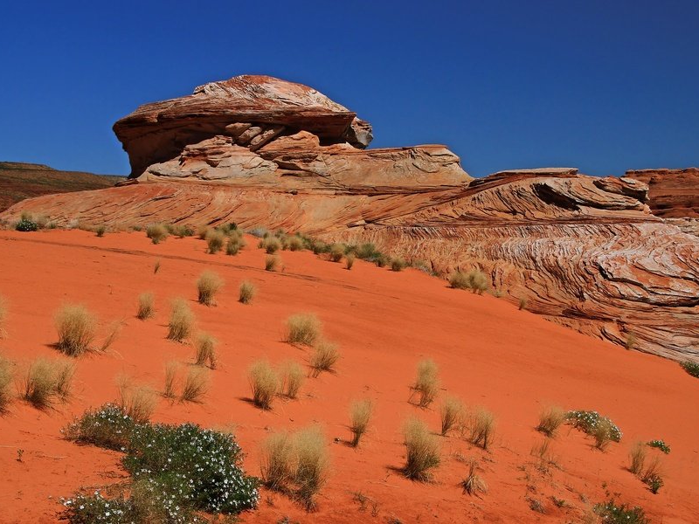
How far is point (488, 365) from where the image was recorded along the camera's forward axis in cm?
1248

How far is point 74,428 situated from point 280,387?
300 cm

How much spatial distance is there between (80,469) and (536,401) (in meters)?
7.59

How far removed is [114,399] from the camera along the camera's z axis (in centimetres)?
665

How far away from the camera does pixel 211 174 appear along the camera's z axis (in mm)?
24854

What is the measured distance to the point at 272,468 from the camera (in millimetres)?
5629

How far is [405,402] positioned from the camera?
929 cm

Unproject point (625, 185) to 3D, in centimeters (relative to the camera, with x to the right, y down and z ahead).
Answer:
(814, -226, 2063)

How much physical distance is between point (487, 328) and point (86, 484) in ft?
36.8

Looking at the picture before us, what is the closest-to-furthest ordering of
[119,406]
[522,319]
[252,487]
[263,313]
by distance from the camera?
[252,487] → [119,406] → [263,313] → [522,319]

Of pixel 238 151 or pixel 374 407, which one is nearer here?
pixel 374 407

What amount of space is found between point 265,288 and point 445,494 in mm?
9103

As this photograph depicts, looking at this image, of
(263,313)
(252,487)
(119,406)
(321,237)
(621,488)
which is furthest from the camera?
(321,237)

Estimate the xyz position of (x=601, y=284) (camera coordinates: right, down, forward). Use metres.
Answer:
(5.97, 0.53, 16.53)

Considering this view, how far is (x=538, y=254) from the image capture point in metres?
18.2

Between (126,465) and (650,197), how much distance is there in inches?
1823

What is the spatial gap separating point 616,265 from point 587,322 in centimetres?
193

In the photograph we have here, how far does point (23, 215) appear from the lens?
22.8 m

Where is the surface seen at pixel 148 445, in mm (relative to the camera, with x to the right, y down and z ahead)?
(-1568, 1432, 5333)

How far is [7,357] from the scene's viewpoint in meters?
6.79

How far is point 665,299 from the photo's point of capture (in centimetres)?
1596

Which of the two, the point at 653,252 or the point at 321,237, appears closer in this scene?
the point at 653,252

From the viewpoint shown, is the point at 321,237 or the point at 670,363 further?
the point at 321,237
